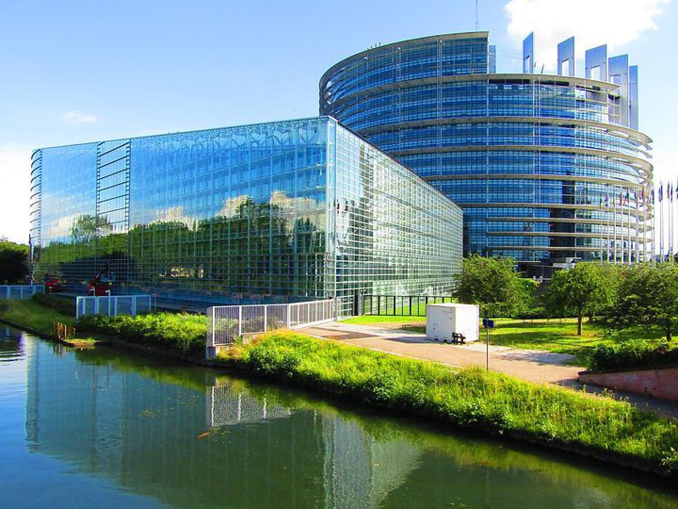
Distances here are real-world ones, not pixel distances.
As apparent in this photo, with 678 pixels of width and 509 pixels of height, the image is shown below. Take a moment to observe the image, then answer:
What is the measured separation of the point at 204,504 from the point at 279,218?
2876 centimetres

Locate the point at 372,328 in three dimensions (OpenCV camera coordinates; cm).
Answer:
(228, 496, 3565)

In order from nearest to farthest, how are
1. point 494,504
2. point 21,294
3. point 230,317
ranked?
1. point 494,504
2. point 230,317
3. point 21,294

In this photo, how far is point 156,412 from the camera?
22161mm

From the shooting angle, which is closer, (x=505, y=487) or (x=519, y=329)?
(x=505, y=487)

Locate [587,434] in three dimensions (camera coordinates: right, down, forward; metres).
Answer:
(7.54, 5.47, 15.73)

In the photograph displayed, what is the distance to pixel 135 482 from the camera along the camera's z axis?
1570cm

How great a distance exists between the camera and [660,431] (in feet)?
48.0

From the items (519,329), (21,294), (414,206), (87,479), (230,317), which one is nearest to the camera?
(87,479)

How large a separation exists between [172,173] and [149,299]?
15.9 m

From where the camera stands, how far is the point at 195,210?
50.8m

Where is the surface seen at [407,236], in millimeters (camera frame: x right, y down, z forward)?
(7140, -1839, 55017)

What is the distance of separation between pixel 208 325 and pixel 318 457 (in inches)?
569

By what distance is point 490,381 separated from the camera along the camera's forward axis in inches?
755

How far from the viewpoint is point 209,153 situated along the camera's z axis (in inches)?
1934

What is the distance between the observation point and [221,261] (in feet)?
154

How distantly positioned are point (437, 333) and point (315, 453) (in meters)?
14.9

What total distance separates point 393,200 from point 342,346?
87.3 feet

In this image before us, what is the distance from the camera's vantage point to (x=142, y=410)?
74.1 feet

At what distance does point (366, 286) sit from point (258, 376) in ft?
61.9

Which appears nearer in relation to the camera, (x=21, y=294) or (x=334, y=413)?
(x=334, y=413)

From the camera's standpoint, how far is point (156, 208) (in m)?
57.3

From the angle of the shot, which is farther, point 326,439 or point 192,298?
point 192,298
